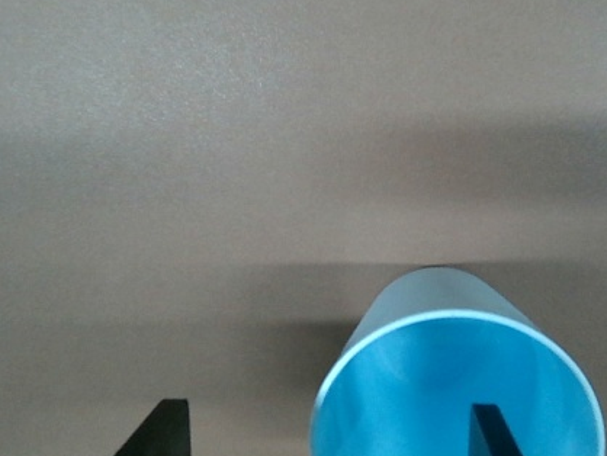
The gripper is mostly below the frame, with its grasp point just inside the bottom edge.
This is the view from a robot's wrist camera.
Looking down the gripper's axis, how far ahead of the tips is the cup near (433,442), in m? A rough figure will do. 0.04
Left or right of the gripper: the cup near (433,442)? right
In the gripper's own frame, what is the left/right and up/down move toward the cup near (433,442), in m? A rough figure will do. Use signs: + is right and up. (0.04, -0.02)
